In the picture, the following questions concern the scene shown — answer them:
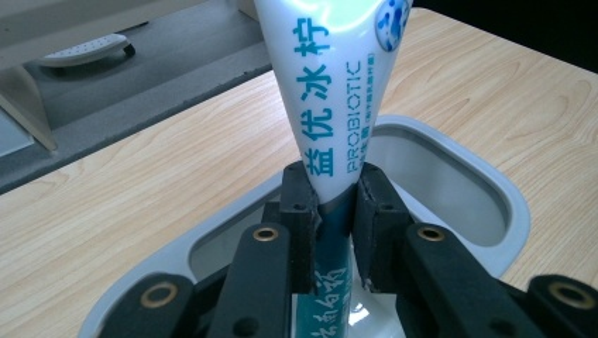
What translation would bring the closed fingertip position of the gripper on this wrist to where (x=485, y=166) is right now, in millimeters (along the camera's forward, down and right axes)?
(7, -8, 64)

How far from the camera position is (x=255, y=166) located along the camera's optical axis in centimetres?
27.7

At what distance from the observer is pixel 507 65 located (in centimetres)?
34.6

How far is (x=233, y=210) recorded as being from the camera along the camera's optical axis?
115 mm

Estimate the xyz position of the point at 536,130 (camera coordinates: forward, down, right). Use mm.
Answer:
(280, -36, 219)

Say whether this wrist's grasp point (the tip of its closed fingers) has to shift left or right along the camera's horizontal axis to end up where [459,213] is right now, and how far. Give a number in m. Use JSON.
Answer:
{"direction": "right", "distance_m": 0.061}

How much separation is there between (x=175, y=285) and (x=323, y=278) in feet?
0.158

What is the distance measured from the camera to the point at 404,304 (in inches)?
2.95

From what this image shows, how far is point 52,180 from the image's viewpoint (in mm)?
280

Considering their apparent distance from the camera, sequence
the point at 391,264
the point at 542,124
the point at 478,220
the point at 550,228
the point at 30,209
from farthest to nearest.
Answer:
the point at 542,124, the point at 30,209, the point at 550,228, the point at 478,220, the point at 391,264

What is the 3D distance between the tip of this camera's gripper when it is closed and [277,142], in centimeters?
18.6

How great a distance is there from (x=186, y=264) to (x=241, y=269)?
5.3 cm

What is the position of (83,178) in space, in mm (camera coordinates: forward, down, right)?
(281, 8, -199)

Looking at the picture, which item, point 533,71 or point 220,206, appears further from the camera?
point 533,71

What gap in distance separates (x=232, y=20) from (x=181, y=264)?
1.957m

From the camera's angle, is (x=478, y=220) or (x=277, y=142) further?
(x=277, y=142)

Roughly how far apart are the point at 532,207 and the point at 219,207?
24.4 cm

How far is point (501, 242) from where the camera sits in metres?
0.100

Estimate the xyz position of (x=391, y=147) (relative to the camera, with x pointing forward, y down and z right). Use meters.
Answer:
(0.147, -0.011, 0.044)

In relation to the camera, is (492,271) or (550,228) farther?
(550,228)

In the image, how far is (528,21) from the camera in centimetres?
99.7

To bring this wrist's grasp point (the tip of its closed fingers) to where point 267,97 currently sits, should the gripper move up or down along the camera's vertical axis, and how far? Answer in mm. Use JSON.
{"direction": "up", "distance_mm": 86}

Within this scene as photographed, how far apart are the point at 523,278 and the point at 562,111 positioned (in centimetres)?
18.9

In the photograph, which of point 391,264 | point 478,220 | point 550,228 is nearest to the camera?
point 391,264

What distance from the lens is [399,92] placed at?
0.329m

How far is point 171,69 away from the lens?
1.508 meters
